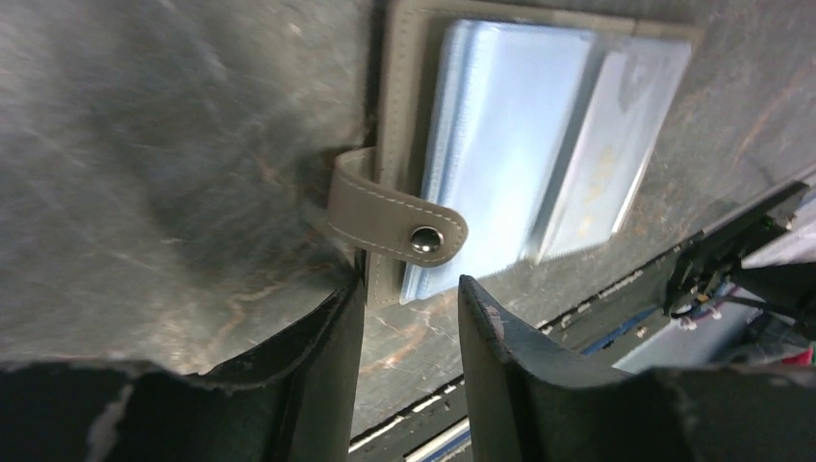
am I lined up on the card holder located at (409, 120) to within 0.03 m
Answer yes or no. No
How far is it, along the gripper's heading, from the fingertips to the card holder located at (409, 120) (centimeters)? 2.2
